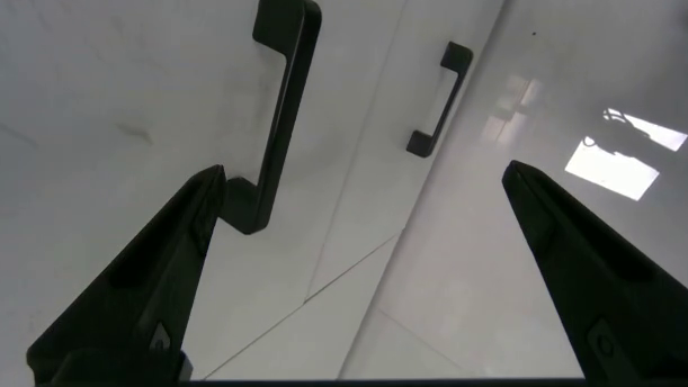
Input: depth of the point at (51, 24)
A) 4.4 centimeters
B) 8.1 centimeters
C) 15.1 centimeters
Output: B
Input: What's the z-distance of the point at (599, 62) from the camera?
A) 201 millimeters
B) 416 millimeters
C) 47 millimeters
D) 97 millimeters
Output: B
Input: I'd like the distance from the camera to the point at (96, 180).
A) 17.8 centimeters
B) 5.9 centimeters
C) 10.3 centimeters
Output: C
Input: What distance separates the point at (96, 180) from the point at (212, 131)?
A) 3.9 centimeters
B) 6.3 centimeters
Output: A
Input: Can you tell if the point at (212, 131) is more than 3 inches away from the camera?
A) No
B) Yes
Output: B
